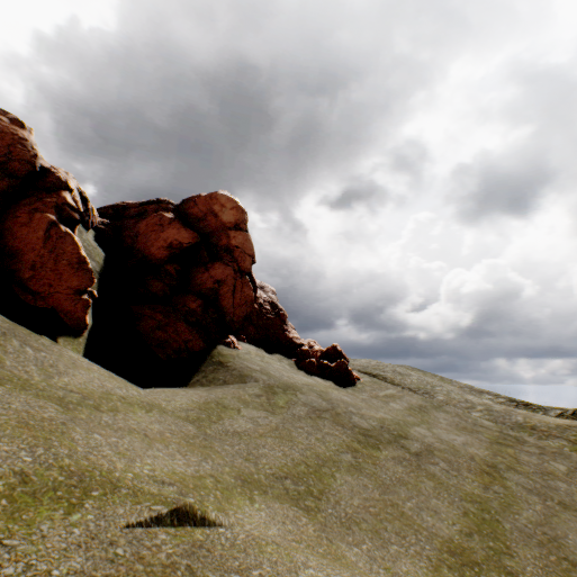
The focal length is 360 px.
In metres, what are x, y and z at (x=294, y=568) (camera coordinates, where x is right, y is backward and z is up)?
(0.07, -4.50, -3.36)

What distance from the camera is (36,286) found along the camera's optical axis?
9.69 meters

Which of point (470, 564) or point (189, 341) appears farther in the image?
point (189, 341)

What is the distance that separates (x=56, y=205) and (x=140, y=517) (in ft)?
31.3

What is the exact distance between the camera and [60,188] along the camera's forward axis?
1081 centimetres

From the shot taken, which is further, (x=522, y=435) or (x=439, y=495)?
(x=522, y=435)

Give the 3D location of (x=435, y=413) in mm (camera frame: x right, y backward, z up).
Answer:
(6605, -16429, -5569)

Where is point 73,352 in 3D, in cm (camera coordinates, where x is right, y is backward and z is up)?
(-556, -940, -165)

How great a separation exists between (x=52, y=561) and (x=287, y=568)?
256cm

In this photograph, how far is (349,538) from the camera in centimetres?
656

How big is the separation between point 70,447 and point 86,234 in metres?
11.4

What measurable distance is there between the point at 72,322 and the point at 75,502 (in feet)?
23.8

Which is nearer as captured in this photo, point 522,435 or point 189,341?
point 189,341

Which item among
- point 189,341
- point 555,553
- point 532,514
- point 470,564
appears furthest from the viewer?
point 189,341

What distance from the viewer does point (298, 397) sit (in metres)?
12.8

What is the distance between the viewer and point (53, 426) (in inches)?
214

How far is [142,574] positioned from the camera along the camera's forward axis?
3.51 meters

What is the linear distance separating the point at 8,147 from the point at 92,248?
505 cm

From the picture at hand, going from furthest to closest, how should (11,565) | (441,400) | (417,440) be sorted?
(441,400) → (417,440) → (11,565)

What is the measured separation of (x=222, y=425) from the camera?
30.4 feet

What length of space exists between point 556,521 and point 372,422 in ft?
17.5

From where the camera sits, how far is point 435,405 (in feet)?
57.0

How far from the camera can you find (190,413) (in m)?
9.42
